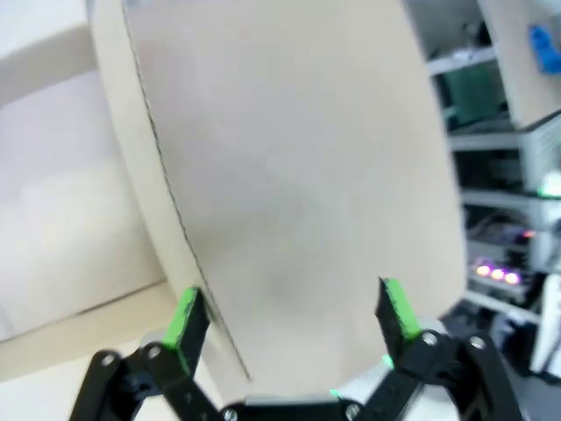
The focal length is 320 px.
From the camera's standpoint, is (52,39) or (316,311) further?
(316,311)

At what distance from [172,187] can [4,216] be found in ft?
0.647

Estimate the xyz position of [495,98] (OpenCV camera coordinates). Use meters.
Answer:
(1.274, -0.704, 1.499)

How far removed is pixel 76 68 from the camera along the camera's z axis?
26.1cm

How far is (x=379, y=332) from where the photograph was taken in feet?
1.510

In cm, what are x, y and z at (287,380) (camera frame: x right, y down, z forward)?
(0.9, 22.8, 40.9)

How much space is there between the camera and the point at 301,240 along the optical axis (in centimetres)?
39.0

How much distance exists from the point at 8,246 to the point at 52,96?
0.167 meters

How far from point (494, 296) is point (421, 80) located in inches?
61.69

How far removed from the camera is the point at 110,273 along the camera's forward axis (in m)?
0.302

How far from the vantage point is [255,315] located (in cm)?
37.8

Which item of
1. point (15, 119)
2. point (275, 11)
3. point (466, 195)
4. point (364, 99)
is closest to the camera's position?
point (15, 119)

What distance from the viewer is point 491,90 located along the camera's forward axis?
148.2cm

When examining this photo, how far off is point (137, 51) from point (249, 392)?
0.444m

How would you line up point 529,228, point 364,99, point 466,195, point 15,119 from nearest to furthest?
point 15,119 → point 364,99 → point 529,228 → point 466,195

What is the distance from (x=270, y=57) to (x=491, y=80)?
1.798 m

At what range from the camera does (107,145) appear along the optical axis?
11.27 inches

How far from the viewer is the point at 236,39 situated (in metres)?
0.330

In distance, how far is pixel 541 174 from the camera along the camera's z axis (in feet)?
3.019

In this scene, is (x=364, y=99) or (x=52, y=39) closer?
(x=52, y=39)

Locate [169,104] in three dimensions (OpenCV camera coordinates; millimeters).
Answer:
(-118, -120, 312)

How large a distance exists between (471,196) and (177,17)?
4.596ft

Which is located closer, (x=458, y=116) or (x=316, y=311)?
(x=316, y=311)
